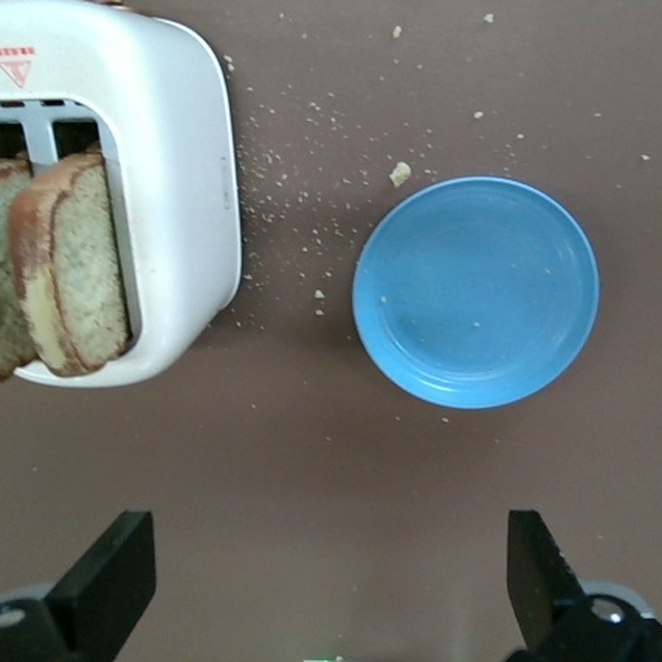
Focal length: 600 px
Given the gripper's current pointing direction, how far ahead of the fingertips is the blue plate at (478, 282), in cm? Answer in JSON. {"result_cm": 34.4}
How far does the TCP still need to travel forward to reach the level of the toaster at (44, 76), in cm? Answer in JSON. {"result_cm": 16.0}
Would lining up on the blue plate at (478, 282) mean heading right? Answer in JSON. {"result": true}
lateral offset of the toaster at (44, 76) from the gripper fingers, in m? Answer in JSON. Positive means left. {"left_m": 0.160}
